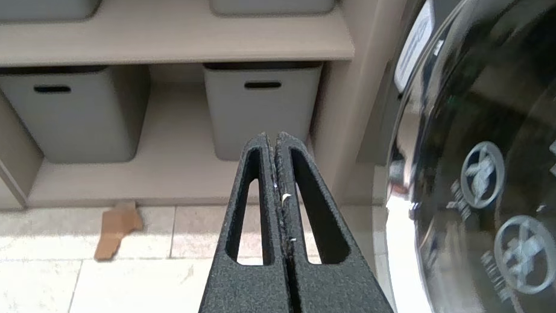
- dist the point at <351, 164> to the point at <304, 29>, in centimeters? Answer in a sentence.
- In the real scene, the point at <351, 164> and the point at <304, 29> are separated by 28.3cm, point to point.
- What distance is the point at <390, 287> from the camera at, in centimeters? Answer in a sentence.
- The camera is separated from the point at <390, 287> by 49.5cm.
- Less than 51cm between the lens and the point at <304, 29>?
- No.
